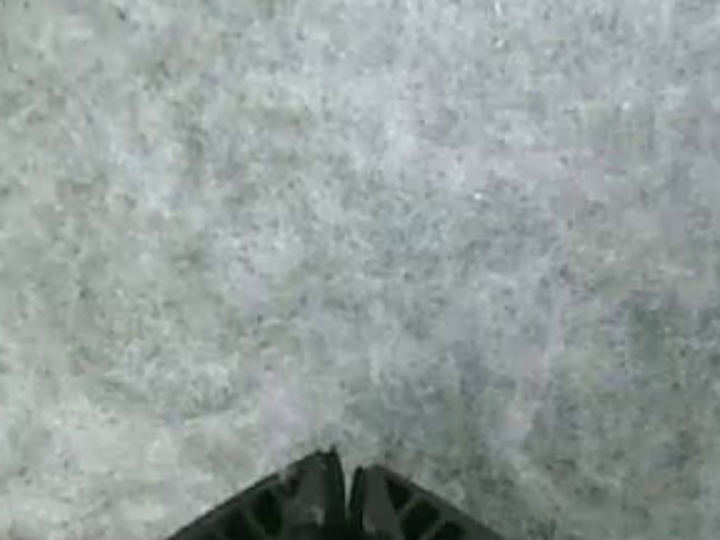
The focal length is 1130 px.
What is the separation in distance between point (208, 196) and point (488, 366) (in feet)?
0.134

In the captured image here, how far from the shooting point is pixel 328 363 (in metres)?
0.139

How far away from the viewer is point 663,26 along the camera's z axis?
0.459 ft

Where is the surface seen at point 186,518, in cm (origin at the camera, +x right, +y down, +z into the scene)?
(-2.1, 3.1, 13.9)

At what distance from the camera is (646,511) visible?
0.438 feet

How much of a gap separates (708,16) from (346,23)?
0.147 feet

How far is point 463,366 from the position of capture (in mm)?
137

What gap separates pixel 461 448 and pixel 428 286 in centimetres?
2.0

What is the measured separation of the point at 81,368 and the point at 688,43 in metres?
0.085

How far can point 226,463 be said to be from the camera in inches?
5.49

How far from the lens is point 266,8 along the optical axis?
0.145 metres

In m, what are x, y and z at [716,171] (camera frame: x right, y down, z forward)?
(0.043, -0.012, 0.137)

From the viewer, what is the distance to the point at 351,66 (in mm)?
143

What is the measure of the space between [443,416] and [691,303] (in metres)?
0.033

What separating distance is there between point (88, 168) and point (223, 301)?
0.024 metres

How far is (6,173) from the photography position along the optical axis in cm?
14.5

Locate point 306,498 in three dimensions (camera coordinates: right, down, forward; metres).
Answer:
(-0.006, 0.024, 0.119)

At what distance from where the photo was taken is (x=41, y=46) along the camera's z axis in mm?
147
